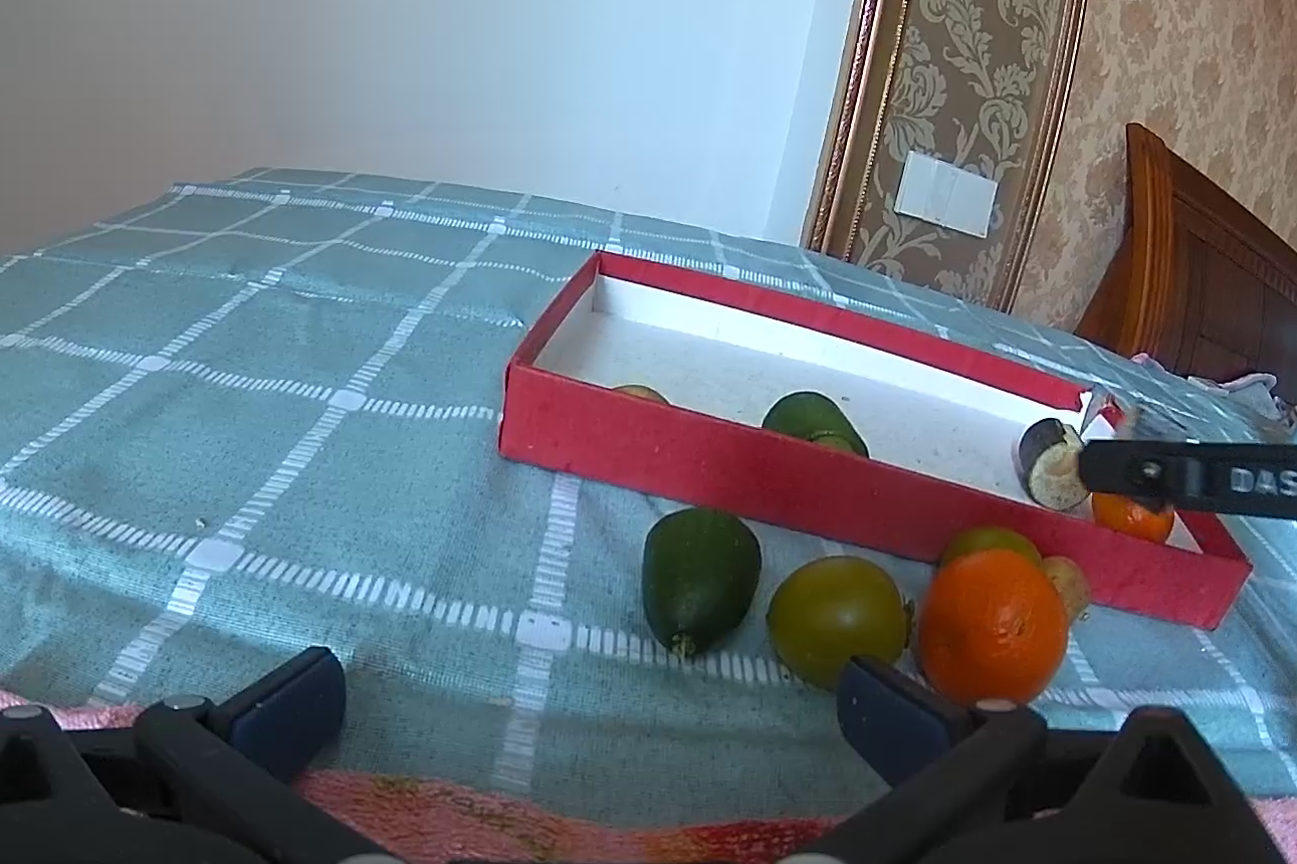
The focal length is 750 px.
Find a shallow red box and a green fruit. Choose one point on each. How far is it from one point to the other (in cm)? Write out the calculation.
Shallow red box: at (939, 415), depth ≈ 37.0 cm
Green fruit: at (704, 560), depth ≈ 18.3 cm
Gap in the image plane ≈ 16.7 cm
Depth gap = 37.0 − 18.3 = 18.7 cm
Straight-line distance = √(gap in the image plane² + depth gap²) = √(16.7² + 18.7²) = 25.1 cm
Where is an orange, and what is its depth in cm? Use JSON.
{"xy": [995, 628], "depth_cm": 16.5}
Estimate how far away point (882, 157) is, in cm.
86.9
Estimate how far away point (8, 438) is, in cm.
20.4
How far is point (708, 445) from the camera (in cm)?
23.5
